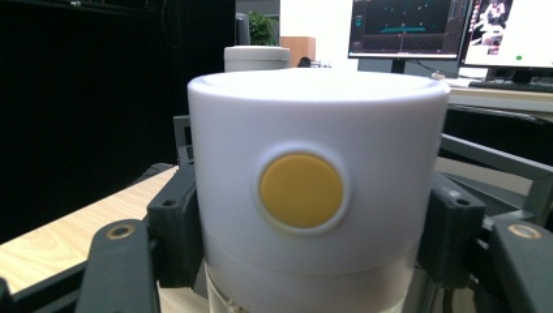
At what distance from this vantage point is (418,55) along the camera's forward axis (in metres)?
1.617

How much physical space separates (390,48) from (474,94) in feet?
1.882

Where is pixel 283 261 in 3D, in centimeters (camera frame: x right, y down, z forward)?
(0.2, 2.2, 6.1)

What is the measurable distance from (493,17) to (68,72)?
1.951m

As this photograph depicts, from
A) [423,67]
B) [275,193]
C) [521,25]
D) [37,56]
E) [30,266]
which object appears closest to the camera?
[275,193]

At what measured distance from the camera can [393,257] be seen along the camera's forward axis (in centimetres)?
6.5

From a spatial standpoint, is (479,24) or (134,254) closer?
(134,254)

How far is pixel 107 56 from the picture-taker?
1291 mm

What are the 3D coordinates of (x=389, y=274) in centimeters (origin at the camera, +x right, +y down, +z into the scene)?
(2.7, 2.8, 6.7)

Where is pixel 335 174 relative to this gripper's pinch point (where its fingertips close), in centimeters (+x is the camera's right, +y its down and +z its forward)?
(0.2, -0.5, -5.9)

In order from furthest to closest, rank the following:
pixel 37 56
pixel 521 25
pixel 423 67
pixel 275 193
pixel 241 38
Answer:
pixel 241 38, pixel 423 67, pixel 521 25, pixel 37 56, pixel 275 193

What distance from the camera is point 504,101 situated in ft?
4.049

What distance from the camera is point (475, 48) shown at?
144.5 centimetres

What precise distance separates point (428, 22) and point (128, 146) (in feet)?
5.757

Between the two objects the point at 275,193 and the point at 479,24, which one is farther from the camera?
the point at 479,24

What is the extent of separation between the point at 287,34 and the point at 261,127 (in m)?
4.535

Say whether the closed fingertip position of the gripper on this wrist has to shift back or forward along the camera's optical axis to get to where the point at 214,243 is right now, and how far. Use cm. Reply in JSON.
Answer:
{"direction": "back", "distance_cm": 4.1}

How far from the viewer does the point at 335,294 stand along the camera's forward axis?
6.3 cm

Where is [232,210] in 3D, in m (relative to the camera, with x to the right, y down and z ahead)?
(-0.009, 0.012, 0.063)

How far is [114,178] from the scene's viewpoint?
4.692 feet

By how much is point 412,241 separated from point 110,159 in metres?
1.573

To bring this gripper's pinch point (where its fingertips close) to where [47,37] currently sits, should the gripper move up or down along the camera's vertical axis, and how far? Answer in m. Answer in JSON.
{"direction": "up", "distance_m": 0.460}

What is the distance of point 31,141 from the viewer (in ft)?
3.509

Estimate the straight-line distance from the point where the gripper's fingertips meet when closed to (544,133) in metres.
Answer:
0.821

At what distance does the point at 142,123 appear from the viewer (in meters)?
1.533

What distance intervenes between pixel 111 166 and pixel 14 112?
1.528ft

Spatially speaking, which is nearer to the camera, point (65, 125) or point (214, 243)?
point (214, 243)
